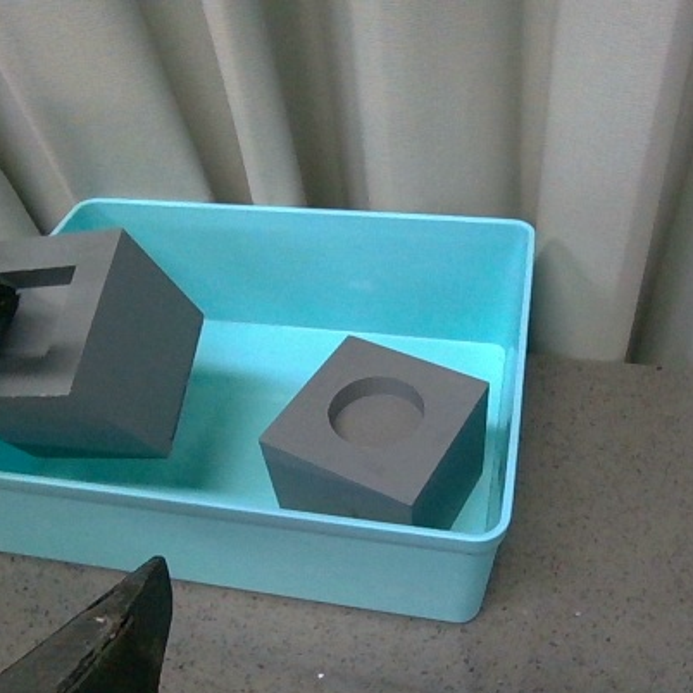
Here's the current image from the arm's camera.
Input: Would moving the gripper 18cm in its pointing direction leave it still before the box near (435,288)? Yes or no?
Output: Yes.
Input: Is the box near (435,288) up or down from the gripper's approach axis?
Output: Down.
